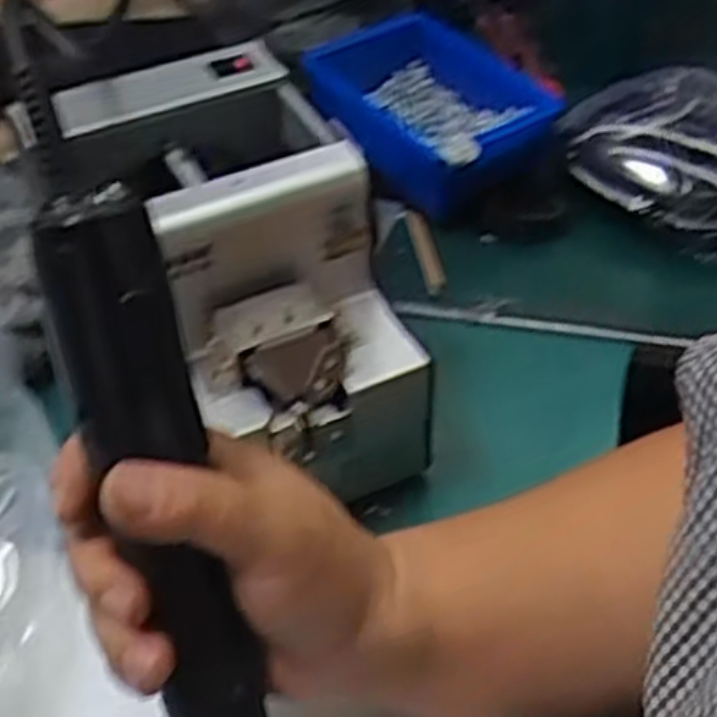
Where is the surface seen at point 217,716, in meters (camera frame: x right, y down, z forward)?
(-0.048, 0.120, 0.349)

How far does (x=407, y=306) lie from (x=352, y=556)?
0.901ft

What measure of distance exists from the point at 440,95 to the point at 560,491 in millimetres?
394

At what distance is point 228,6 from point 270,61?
0.325 meters

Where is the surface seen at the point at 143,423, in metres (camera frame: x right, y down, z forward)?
(-0.065, 0.020, 0.320)

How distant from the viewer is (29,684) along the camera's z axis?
42.8 cm

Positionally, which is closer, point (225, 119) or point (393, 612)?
point (393, 612)

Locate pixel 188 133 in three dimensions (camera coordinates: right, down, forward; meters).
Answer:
(-0.082, -0.108, 0.522)

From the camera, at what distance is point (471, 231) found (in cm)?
64.9

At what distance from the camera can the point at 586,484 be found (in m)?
0.430

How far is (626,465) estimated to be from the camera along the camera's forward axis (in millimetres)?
444

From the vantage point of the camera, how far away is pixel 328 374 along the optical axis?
45.3cm

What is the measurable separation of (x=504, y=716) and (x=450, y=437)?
191mm

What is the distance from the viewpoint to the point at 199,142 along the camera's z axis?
20.86 inches

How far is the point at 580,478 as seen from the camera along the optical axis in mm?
439

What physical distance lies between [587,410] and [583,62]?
0.399 metres

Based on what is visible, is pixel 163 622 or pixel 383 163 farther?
pixel 383 163

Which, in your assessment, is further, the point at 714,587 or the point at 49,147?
the point at 49,147

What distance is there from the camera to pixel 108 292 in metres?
0.312

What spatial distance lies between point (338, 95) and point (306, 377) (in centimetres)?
34.4

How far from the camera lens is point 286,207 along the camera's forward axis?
1.463ft

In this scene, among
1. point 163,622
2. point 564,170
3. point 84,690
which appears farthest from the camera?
point 564,170

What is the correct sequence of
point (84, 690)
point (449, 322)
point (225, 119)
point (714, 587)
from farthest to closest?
point (449, 322)
point (225, 119)
point (84, 690)
point (714, 587)
